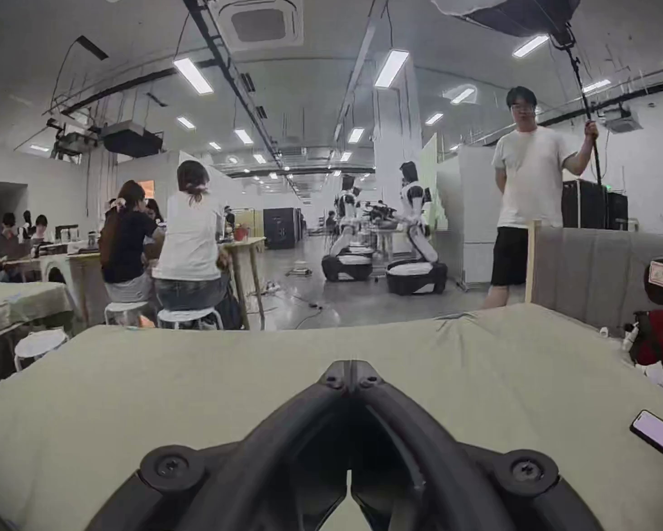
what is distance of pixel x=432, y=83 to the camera 534 cm
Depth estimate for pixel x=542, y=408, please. 35 cm
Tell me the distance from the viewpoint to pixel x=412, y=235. 283 cm
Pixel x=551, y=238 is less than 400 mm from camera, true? no
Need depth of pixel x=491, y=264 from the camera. 281 cm
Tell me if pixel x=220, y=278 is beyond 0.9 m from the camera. yes
